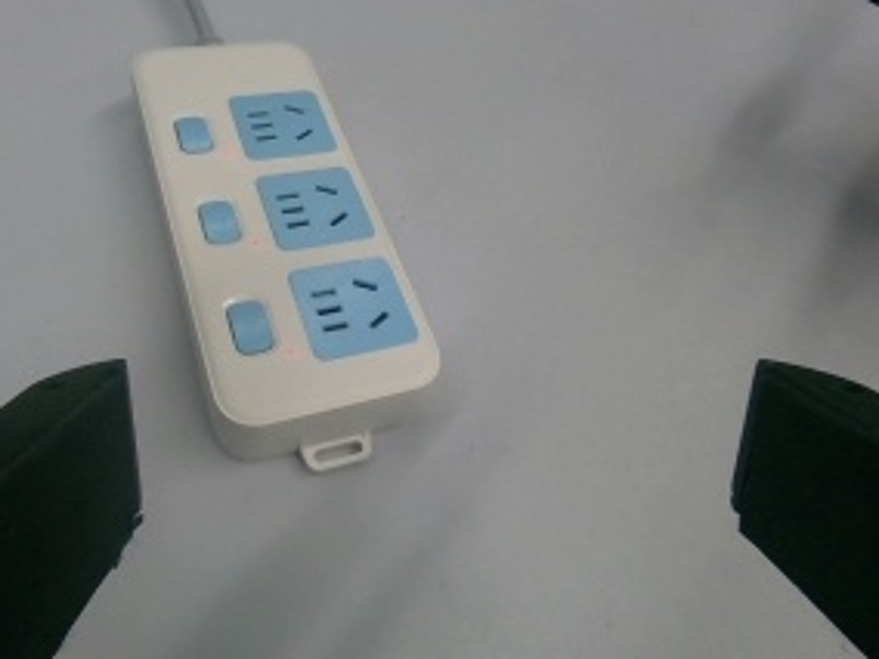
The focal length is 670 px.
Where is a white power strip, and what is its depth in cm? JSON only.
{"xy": [317, 351], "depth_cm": 20.6}
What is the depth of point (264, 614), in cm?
19.1
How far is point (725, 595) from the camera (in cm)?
21.8
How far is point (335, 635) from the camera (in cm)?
19.2
